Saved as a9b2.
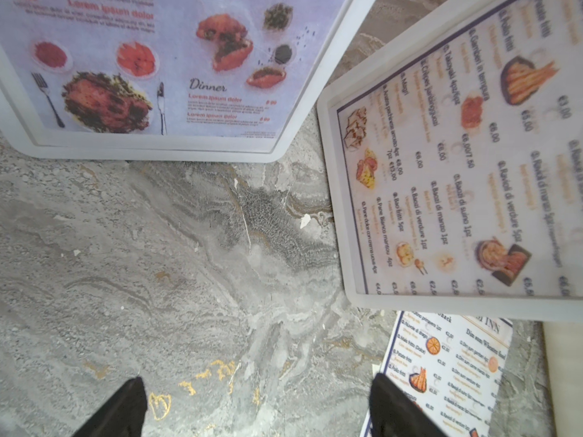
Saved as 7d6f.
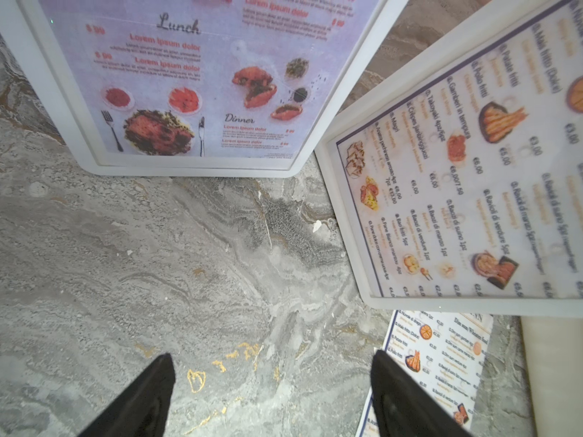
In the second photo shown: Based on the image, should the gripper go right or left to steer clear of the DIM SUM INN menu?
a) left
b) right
a
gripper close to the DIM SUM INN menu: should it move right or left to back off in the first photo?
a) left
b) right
b
